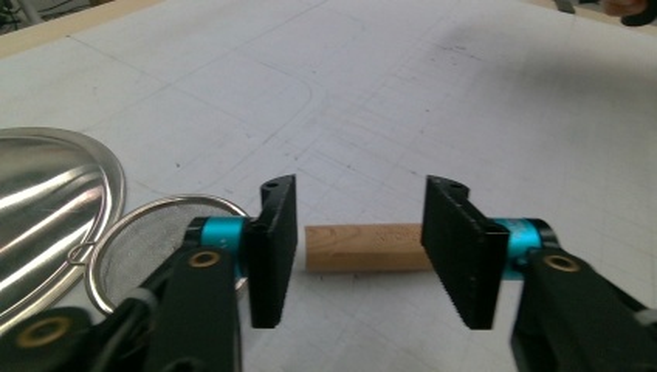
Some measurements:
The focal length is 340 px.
Is it point (65,65) or point (560,210) that's farther from the camera?
point (65,65)
Say the depth of point (124,165). (in centimetres) Just the number.
19.8
What's the depth of point (237,236) in this frame (centimetres)? Just the number.
8.1
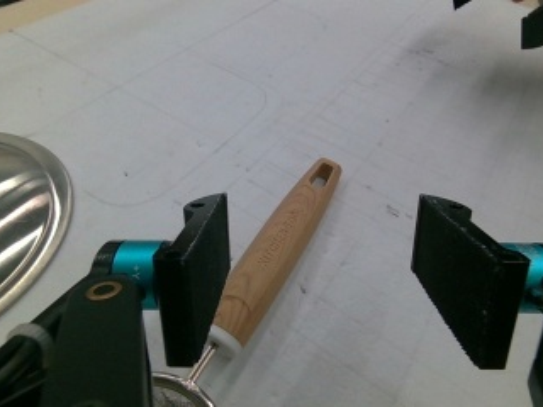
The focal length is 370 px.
Is it point (202,231) or point (430,97) that's farther from the camera?
point (430,97)
Say the depth of point (442,370). (in centimetres) Just the number.
15.7
What's the depth of point (448,348) in this frame (centimetres)? Just the number.
16.3
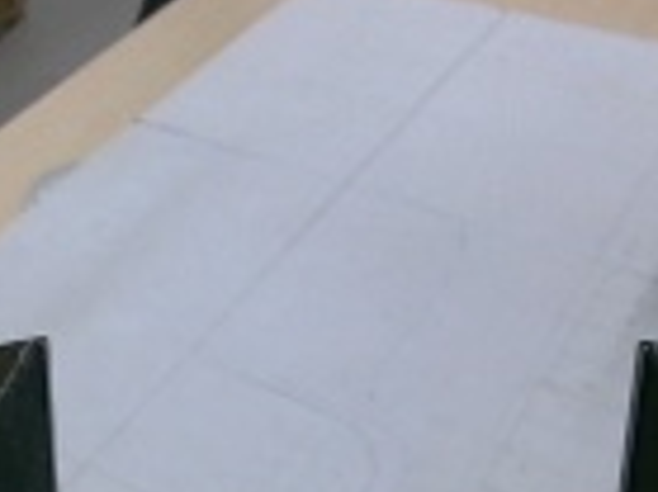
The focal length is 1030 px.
Is it point (2,205) or point (622,328) that's farther from the camera?
point (2,205)
Say the depth of point (182,272). (in centimetres) Just the number.
46.2
What's the depth of point (281,276) in this frame (centimetres)? Just the number.
45.9
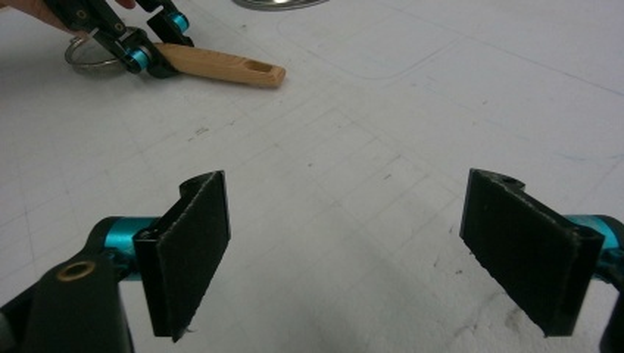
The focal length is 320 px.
Is it point (262,234) or point (476,208) that's farther from the camera?
point (262,234)
Say the depth of point (467,291). (in centimetres) Just the number.
13.1
What's the depth of point (418,156) in this frame (centimetres)? Just the number.
18.0
